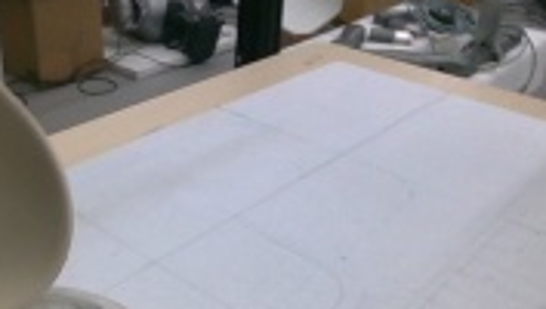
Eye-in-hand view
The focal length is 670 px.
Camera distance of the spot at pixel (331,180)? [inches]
I'd say 19.9in.
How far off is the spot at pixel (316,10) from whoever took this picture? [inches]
Close to 109.5in.
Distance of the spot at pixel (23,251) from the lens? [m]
0.203m or so.
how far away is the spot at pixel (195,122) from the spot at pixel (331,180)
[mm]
Just about 143mm.
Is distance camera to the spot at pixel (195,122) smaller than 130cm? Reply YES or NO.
YES
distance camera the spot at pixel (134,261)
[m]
About 0.393m from the camera.
